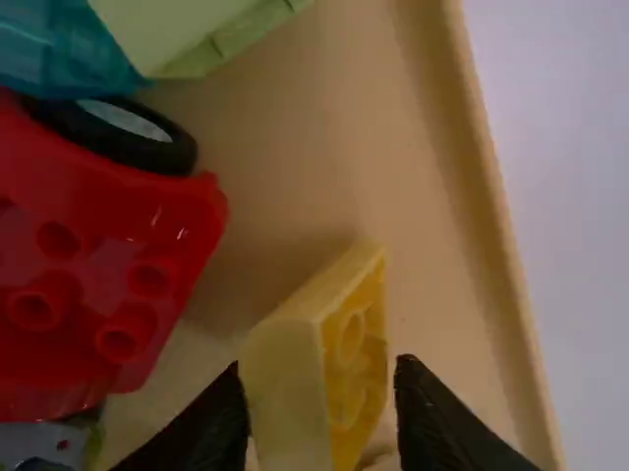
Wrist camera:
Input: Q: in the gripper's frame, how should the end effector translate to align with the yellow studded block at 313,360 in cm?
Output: left: 0.2 / up: 2.5
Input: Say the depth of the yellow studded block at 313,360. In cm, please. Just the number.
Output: 6.5
